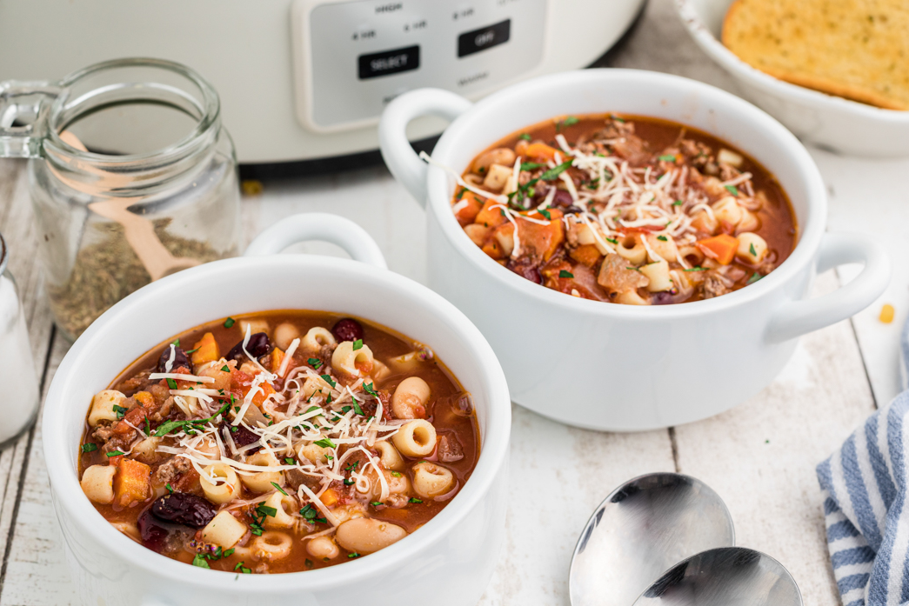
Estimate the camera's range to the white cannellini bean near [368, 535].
39.5 centimetres.

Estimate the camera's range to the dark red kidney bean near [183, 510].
40.1 centimetres.

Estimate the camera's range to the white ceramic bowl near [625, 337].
44.6 centimetres.

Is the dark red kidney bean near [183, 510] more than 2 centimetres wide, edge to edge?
No.

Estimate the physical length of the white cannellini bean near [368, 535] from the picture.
1.9 centimetres.

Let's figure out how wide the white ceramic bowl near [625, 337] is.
11.4 centimetres.

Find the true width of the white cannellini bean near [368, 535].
0.9 centimetres.

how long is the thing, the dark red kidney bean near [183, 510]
2.0 centimetres.

